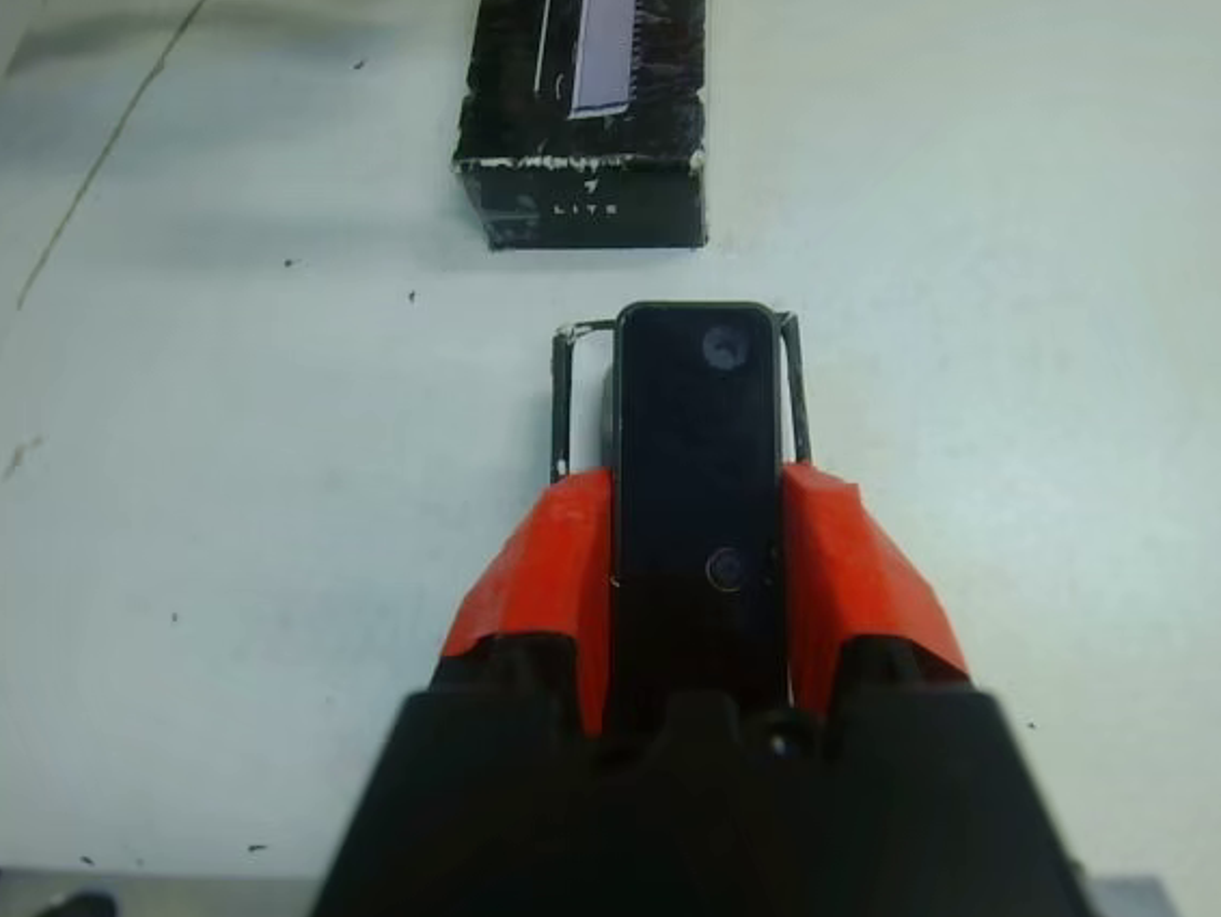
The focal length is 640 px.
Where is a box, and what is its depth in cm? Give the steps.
Location: (581, 117)
Edges: (462, 115), (702, 115)
Span in pixels = 702 − 462 = 240 px
Physical span ≈ 5.1 cm
Distance = focal length × physical span ÷ span in pixels = 640 × 5.1 ÷ 240 = 13.6 cm
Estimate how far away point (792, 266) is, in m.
0.155
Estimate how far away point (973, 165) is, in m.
0.161
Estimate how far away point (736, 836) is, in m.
0.050
